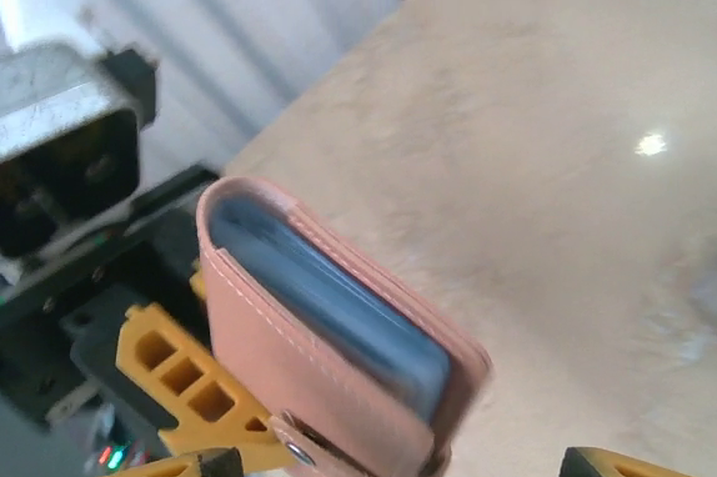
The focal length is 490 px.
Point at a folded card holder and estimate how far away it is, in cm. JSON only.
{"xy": [325, 358], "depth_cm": 9.4}
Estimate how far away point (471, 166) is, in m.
0.448
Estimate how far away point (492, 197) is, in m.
0.420
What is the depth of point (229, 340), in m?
0.127
